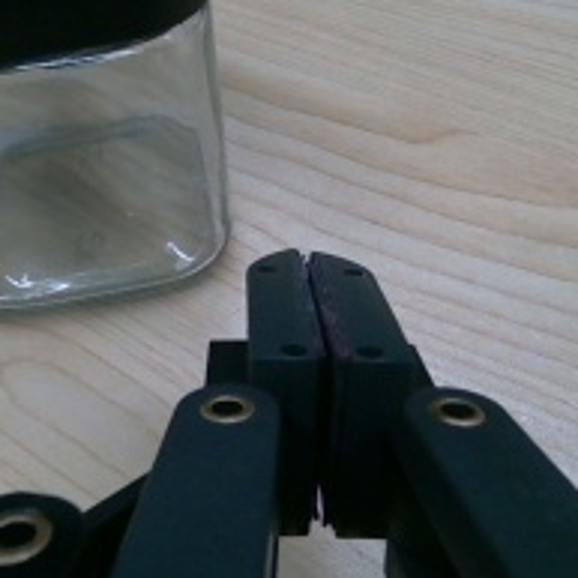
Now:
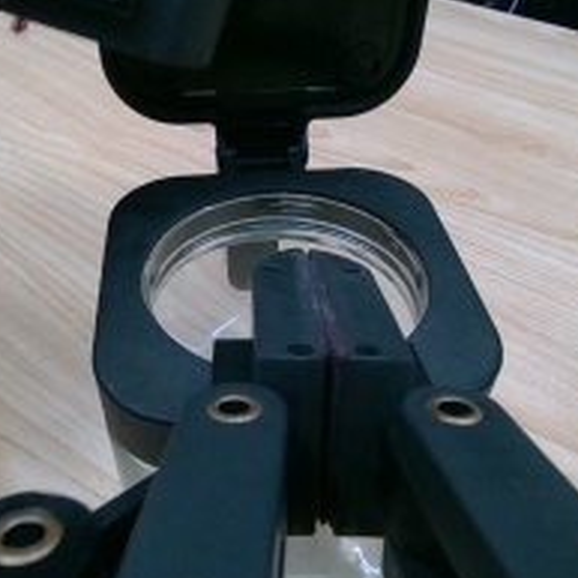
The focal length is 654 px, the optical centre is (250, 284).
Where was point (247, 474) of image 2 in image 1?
on the gripper
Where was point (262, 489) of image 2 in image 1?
on the gripper
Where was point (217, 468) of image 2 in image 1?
on the gripper
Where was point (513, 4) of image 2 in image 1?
out of view
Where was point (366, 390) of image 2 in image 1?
on the gripper
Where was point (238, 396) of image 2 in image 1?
on the gripper
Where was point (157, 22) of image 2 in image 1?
moved
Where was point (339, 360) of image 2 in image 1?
on the gripper
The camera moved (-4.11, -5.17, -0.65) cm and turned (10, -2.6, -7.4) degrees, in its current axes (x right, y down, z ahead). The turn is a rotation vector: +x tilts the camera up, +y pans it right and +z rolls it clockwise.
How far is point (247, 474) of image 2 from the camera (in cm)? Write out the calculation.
In image 1: it moves with the camera, so can't triangulate
Depth by eye ~ 6.2 cm
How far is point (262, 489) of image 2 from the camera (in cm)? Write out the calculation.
In image 1: it moves with the camera, so can't triangulate
Depth by eye ~ 6.0 cm
